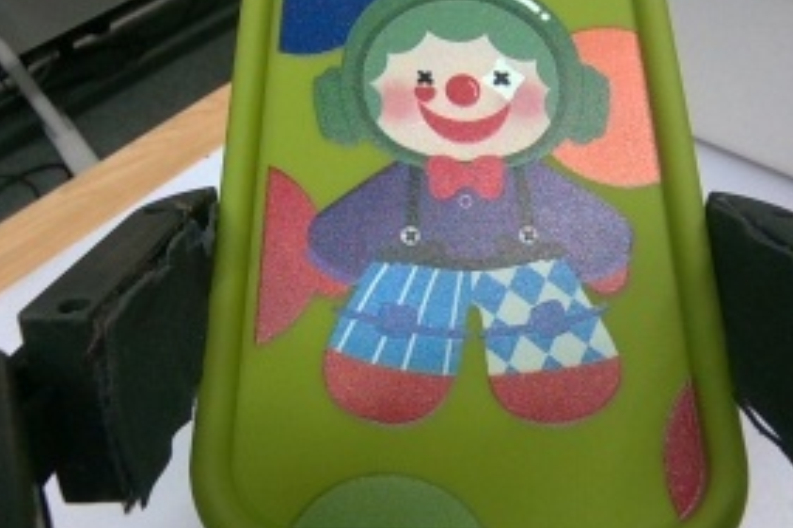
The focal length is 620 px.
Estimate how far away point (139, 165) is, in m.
0.43
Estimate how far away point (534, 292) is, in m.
0.09
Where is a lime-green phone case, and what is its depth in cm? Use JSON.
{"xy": [464, 382], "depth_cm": 8.1}
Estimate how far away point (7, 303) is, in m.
0.33
